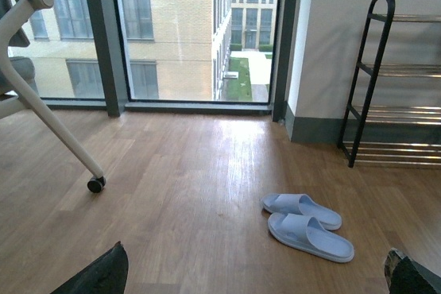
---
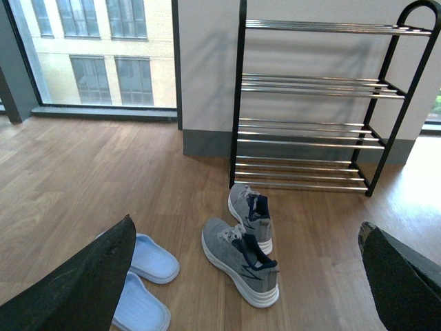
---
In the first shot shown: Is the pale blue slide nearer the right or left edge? right
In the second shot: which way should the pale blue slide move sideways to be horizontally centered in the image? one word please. right
